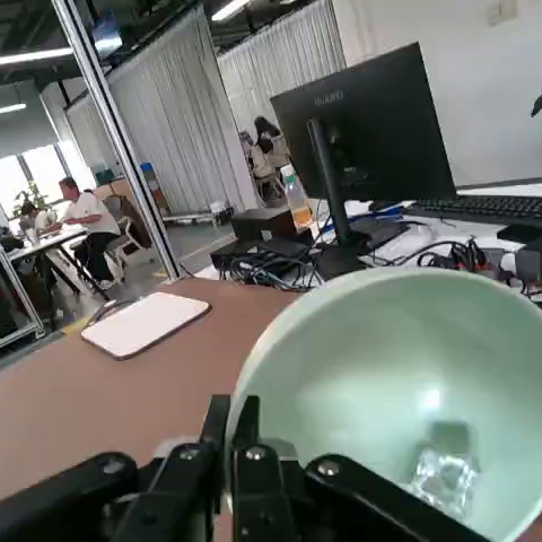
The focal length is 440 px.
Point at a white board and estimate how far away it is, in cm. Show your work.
Location: (138, 326)
Edges: (97, 347), (193, 299)
Size in the image = √((193 - 97)² + (347 - 299)²) = 107 px
True size ≈ 24.8 cm
Depth = focal length × true size / size in the image = 440 × 24.8 / 107 = 102.0 cm
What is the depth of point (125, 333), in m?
1.009
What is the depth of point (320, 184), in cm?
113.8
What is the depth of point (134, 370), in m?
0.831
